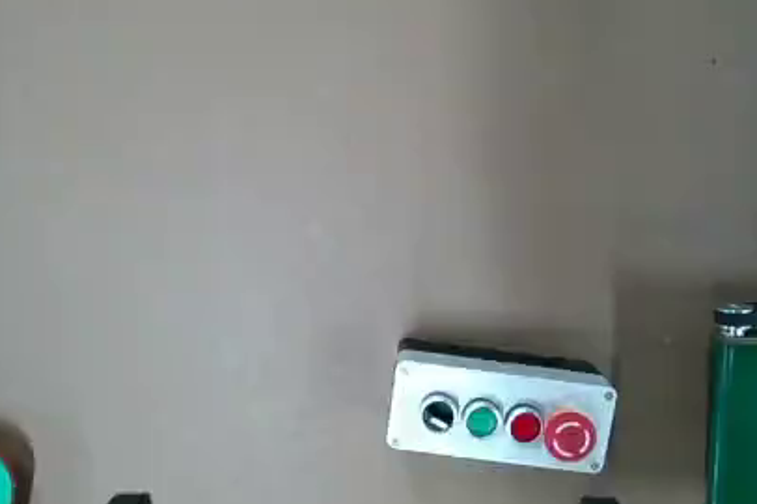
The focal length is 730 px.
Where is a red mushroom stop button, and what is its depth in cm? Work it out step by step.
Location: (569, 435)
Edge pixels: (570, 411), (570, 462)
Span in pixels = 462 − 411 = 51 px
Physical span ≈ 3.8 cm
Distance = focal length × physical span / span in pixels = 730 × 3.8 / 51 = 54.4 cm
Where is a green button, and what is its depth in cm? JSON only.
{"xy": [483, 420], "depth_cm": 54.6}
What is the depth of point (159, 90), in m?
0.577
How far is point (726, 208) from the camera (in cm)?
59.7
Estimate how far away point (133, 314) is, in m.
0.608
